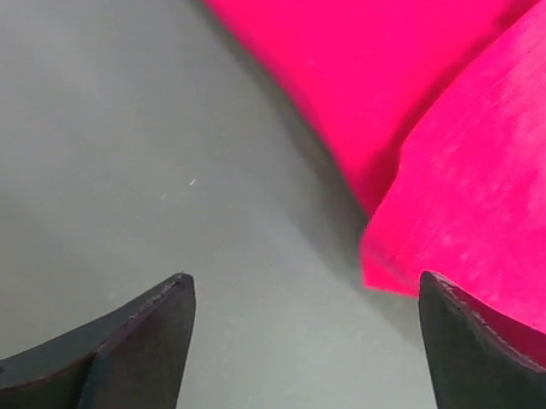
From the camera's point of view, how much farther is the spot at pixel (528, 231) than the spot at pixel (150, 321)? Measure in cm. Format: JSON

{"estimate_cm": 9.4}

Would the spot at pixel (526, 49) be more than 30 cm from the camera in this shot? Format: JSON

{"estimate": false}

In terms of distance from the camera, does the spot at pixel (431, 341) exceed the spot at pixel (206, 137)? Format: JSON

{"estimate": false}

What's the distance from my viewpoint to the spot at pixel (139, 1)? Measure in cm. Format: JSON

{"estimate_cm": 20.7}

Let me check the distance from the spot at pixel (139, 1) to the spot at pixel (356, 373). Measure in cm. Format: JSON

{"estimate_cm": 19.9}

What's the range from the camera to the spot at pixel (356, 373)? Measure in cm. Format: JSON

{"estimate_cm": 23.3}

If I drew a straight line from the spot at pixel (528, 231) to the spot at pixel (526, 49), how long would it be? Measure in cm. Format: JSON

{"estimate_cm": 7.9}

